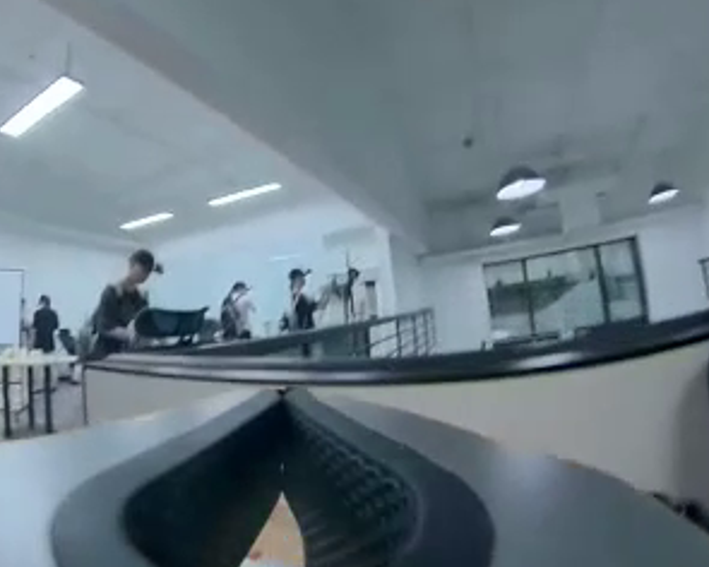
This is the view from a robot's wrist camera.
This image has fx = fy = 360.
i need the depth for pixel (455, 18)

It's roughly 2.781 metres from the lens.

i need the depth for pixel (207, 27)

It's roughly 1.253 metres from the lens.

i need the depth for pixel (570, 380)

It's roughly 0.534 metres from the lens.

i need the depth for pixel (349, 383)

It's roughly 0.639 metres from the lens.

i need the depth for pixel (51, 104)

It's roughly 2.033 metres from the lens.

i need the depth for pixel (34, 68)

It's roughly 2.334 metres from the lens.

